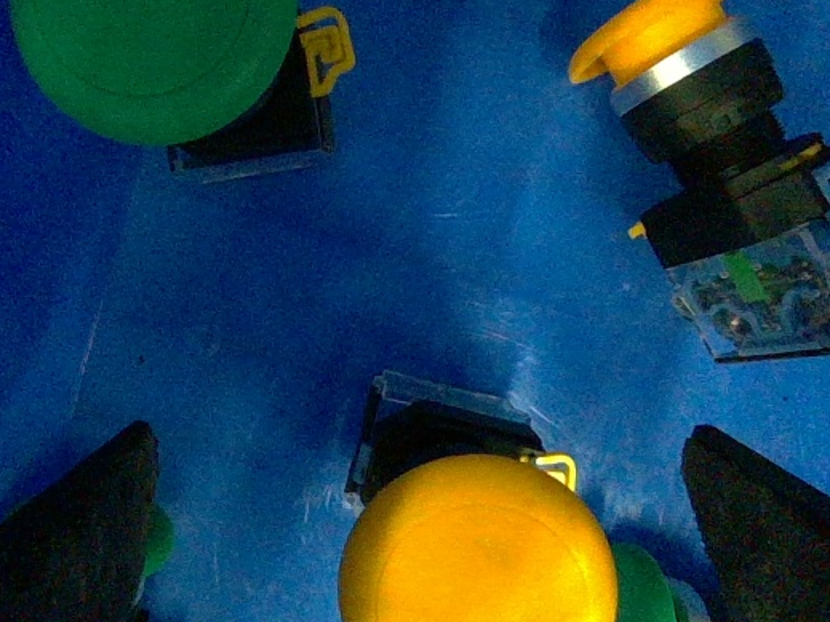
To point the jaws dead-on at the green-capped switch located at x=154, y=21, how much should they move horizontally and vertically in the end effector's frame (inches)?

left 1.4, then up 2.3

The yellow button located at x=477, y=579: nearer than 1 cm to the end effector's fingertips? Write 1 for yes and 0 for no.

0

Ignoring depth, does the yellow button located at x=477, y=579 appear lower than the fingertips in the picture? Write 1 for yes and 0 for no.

1

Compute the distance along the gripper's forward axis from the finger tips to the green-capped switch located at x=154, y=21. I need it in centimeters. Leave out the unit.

1.6

